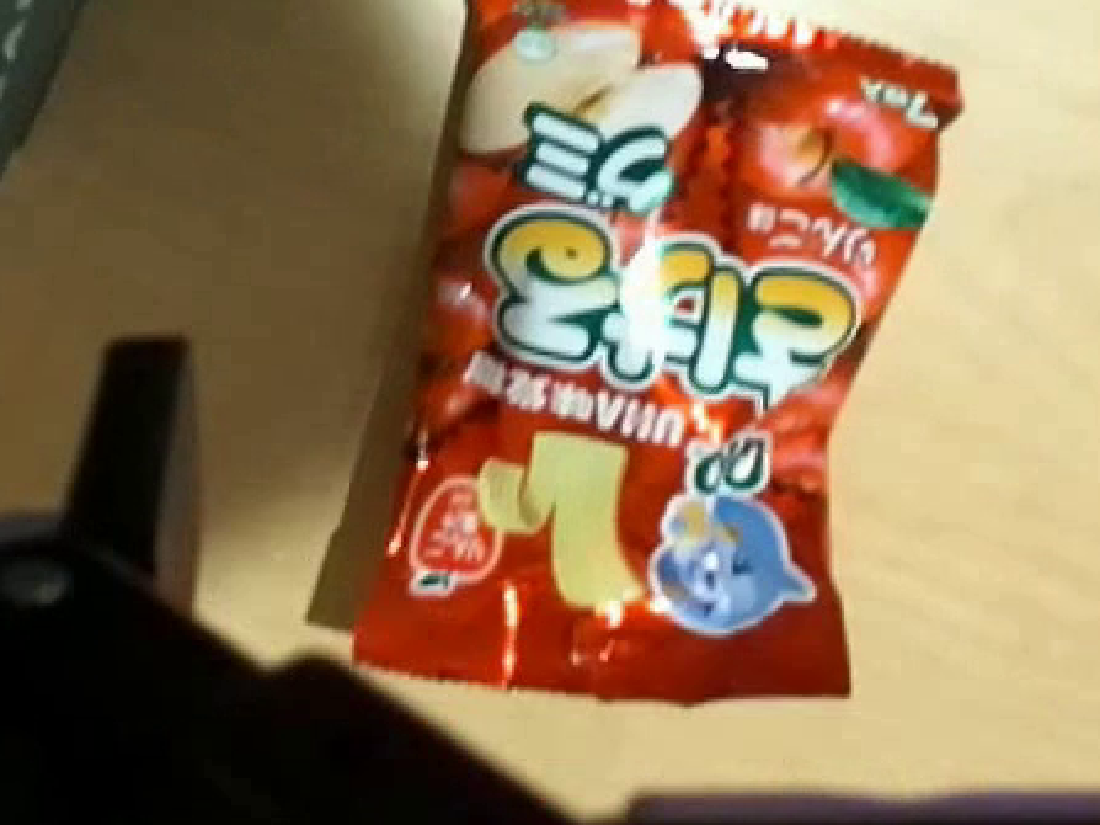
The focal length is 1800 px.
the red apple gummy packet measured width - 0.088 m
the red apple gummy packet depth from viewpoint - 0.357 m
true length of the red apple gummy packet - 0.142 m
